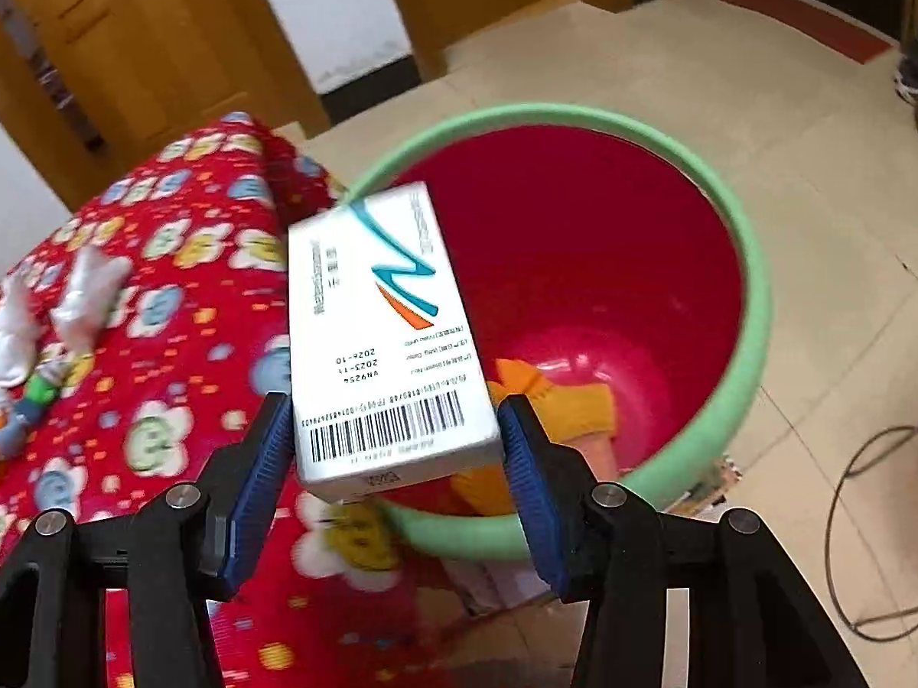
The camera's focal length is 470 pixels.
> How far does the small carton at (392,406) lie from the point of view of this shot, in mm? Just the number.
106
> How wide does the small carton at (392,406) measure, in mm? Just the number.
47
